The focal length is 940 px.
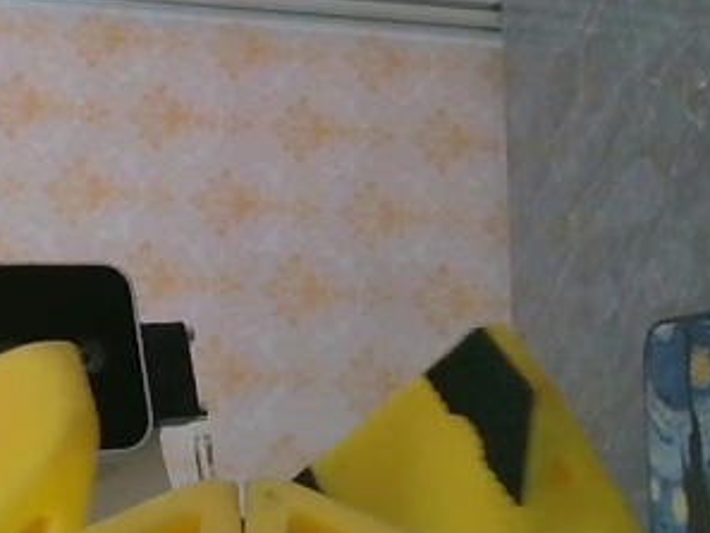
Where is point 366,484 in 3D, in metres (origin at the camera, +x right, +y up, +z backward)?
(0.002, -0.035, -0.155)

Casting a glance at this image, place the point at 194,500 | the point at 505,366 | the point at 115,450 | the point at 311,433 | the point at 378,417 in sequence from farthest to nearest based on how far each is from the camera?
1. the point at 311,433
2. the point at 115,450
3. the point at 378,417
4. the point at 505,366
5. the point at 194,500

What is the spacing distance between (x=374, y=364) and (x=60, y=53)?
1.234 ft

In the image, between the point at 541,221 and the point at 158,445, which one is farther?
the point at 541,221

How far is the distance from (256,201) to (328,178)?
0.065 meters

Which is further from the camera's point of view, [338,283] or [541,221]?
[338,283]

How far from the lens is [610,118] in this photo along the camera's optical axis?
0.560 m

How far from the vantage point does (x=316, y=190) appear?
79.4cm

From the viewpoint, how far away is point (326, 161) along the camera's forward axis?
0.801 metres

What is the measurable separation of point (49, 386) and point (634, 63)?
0.496 metres

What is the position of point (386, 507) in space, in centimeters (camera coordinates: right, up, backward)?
(0.4, -3.7, -15.0)

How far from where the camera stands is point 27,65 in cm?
77.2

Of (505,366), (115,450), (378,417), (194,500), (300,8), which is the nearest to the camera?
(194,500)

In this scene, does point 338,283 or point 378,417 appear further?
point 338,283

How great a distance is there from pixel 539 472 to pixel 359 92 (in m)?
0.718

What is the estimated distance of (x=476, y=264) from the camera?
0.803 meters

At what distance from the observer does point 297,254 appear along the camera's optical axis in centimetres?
78.0

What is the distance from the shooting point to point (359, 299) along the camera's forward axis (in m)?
0.780

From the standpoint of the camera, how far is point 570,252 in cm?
61.4

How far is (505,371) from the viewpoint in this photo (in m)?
0.129

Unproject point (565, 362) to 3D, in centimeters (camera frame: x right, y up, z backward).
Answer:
(13.1, -5.9, -61.8)

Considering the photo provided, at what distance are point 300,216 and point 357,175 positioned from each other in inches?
2.44

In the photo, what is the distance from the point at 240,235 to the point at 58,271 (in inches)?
22.67
